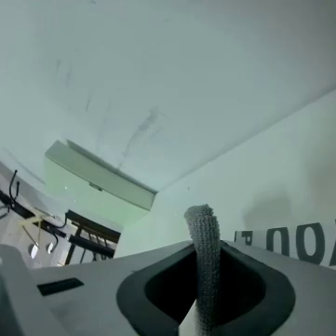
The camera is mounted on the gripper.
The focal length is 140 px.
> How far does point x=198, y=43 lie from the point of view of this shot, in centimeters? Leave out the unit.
13.0
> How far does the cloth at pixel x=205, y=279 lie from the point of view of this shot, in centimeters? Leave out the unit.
7.6
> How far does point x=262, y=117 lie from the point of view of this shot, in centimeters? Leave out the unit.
16.0
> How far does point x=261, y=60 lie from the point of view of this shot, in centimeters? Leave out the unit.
11.3
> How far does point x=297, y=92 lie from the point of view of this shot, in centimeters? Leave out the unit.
11.5
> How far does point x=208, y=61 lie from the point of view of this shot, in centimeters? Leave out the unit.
14.1
